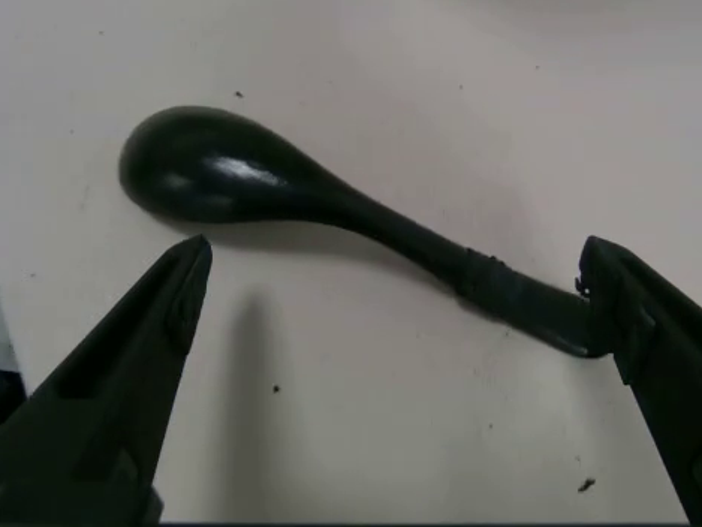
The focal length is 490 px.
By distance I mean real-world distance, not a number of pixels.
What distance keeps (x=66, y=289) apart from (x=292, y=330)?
0.213ft

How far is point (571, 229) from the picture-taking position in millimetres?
152

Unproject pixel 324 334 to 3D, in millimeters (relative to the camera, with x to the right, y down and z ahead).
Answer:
(-7, 20, 139)

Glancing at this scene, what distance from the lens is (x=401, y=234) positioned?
0.441 feet

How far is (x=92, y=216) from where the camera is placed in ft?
0.475

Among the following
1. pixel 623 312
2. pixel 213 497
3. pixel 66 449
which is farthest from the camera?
pixel 213 497

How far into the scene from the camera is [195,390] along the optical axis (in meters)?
0.133

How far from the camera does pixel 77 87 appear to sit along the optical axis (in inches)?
6.16

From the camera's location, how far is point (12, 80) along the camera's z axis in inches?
6.15

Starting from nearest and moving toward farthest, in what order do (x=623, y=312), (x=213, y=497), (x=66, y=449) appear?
(x=66, y=449), (x=623, y=312), (x=213, y=497)

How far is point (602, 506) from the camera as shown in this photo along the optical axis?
130 mm

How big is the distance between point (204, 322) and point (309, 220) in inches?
1.62

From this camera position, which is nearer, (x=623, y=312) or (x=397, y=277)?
(x=623, y=312)

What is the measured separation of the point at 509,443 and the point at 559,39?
0.462ft

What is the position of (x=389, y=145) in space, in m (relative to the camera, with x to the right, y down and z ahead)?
(0.013, -0.038, 0.156)

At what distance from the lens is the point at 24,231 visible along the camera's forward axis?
143 mm

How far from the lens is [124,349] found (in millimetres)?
83

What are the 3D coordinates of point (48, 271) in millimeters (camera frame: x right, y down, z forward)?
(-86, 2, 140)

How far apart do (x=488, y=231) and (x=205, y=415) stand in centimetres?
9.8

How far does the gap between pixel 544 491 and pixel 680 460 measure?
0.058m

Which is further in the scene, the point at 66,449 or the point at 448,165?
the point at 448,165

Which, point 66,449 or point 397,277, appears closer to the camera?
point 66,449

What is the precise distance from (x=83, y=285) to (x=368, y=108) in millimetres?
102
